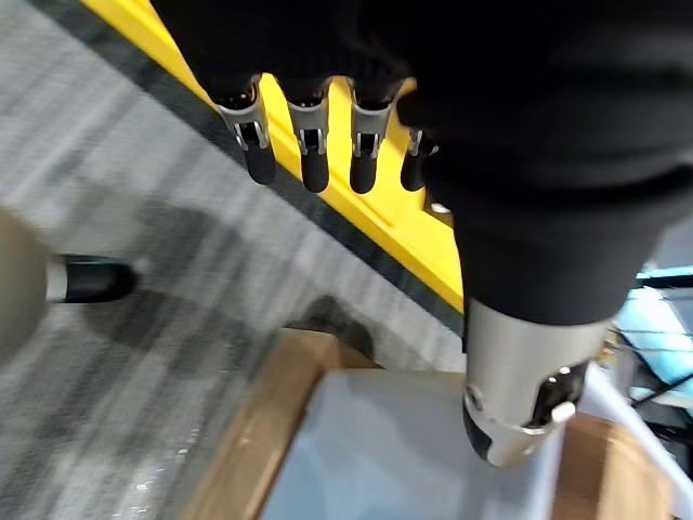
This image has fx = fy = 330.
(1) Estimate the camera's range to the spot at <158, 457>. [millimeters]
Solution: The spot at <158, 457> sits about 434 millimeters away.
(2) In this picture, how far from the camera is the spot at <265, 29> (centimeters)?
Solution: About 6.6 centimeters.
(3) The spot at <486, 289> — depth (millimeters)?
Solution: The depth is 107 millimeters.
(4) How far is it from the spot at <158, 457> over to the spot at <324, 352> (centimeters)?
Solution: I get 25.8 centimeters.
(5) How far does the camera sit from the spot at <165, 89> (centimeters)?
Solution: About 49.4 centimeters.
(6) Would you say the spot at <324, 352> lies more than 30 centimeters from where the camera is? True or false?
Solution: True.
